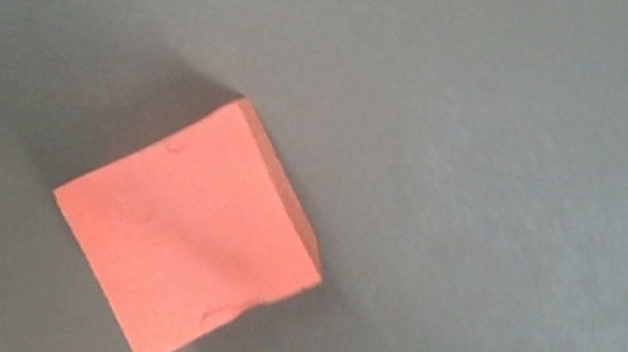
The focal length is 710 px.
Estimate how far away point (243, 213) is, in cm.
20.2
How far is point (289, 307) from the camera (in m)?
0.27
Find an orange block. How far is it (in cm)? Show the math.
Pixel: (188, 252)
Edges: (150, 144), (236, 317)
Size in the image = √((236 - 150)² + (317 - 144)²) = 193 px
True size ≈ 5.5 cm
Distance from the camera = focal length × true size / size in the image = 710 × 5.5 / 193 = 20.2 cm
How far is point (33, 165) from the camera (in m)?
0.27
